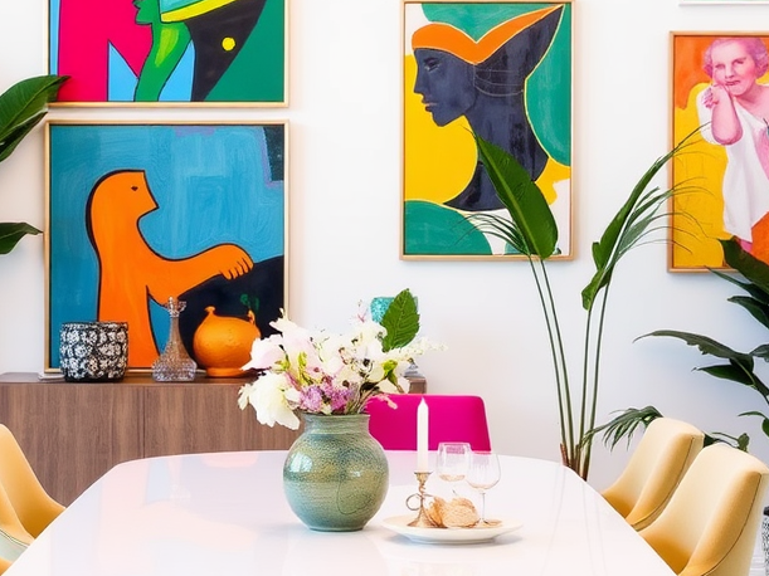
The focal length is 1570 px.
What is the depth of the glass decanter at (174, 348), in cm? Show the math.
Opposite edges: (174, 296), (174, 382)
Real size ≈ 28.3 cm
Size in pixels = 382 - 296 = 86 px
Distance from the camera = focal length * real size / size in pixels = 1570 * 28.3 / 86 = 516.6 cm
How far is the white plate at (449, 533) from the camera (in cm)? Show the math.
Opposite edges: (378, 525), (521, 527)
Real size ≈ 25.6 cm
Size in pixels = sqrt((521 - 378)^2 + (527 - 525)^2) = 143 px
Distance from the camera = focal length * real size / size in pixels = 1570 * 25.6 / 143 = 281.1 cm
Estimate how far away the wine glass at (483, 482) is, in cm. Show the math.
Opposite edges: (497, 456), (483, 523)
Real size ≈ 12.4 cm
Size in pixels = sqrt((497 - 483)^2 + (523 - 456)^2) = 68 px
Distance from the camera = focal length * real size / size in pixels = 1570 * 12.4 / 68 = 286.3 cm
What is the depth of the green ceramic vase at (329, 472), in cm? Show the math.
Opposite edges: (336, 414), (336, 531)
Real size ≈ 21.7 cm
Size in pixels = 531 - 414 = 117 px
Distance from the camera = focal length * real size / size in pixels = 1570 * 21.7 / 117 = 291.2 cm
